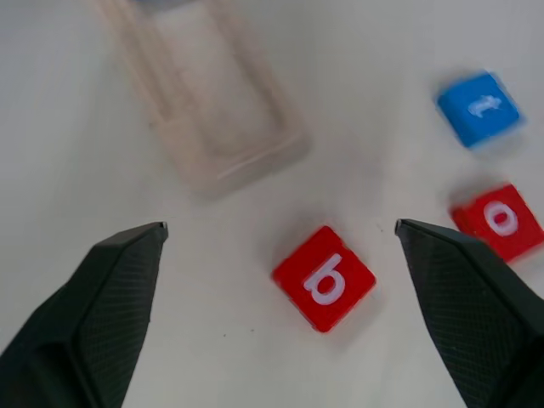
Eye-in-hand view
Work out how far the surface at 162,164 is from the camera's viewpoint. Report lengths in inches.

Approximately 5.8 inches.

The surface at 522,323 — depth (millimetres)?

The depth is 57 millimetres.

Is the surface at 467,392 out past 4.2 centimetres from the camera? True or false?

true

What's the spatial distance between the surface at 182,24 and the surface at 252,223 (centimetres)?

I'd say 10.8 centimetres.

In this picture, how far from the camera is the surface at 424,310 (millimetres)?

The surface at 424,310 sits about 89 millimetres away.

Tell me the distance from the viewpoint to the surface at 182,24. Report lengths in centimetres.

Looks like 16.8 centimetres.

